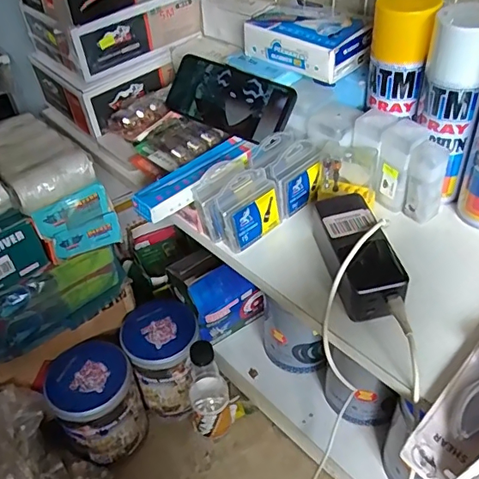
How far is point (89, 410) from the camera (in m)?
0.657
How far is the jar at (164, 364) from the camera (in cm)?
76.6
